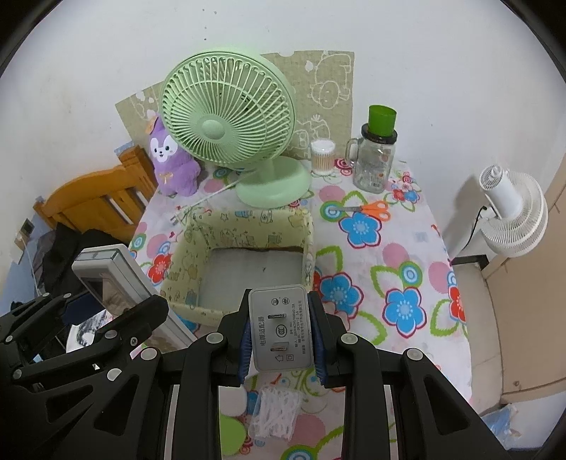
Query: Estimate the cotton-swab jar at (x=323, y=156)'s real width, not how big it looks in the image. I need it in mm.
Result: about 55 mm
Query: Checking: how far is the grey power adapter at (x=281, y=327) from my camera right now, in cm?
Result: about 8.9 cm
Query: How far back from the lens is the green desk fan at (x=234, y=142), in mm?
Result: about 286 mm
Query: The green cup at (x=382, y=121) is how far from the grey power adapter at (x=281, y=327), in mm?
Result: about 379 mm
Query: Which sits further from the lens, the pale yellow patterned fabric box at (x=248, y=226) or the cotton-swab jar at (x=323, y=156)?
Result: the cotton-swab jar
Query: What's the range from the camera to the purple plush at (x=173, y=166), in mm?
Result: about 451 mm
